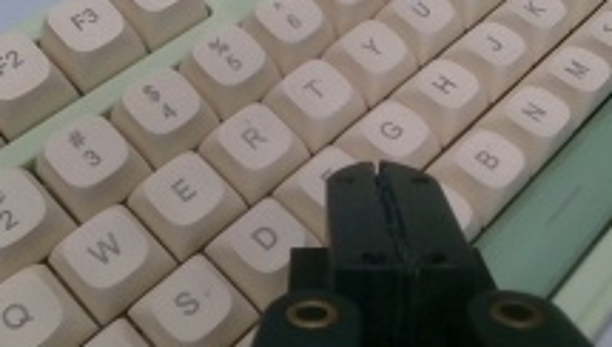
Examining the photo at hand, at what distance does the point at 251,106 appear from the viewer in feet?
0.45

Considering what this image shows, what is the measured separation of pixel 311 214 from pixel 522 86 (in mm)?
66

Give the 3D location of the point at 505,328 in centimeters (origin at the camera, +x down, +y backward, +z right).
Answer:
(1.6, -6.4, 2.1)

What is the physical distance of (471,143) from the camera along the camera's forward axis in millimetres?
136

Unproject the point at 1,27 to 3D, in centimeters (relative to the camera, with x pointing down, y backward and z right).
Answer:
(-4.5, -18.9, -9.3)

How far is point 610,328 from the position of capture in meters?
0.14

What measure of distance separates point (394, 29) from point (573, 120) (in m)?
0.05

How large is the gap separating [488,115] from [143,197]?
0.265 ft

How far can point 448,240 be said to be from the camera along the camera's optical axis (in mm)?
76

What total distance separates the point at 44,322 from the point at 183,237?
2.9 centimetres

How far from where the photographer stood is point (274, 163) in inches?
5.15

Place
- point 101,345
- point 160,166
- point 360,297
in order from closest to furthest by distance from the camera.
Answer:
point 360,297 → point 101,345 → point 160,166

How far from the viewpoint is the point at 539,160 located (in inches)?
5.44

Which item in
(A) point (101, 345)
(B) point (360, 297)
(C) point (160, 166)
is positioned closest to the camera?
(B) point (360, 297)

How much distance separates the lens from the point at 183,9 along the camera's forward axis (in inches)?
5.84

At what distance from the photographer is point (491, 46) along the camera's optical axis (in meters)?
0.15

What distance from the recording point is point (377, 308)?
7.3 centimetres

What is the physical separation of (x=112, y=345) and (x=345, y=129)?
69mm

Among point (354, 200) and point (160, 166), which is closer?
point (354, 200)

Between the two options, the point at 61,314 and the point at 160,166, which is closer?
the point at 61,314

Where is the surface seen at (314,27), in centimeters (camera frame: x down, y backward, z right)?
(-3.5, -14.7, 0.2)

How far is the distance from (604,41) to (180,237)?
0.378 ft

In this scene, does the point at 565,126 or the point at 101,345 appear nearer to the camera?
the point at 101,345
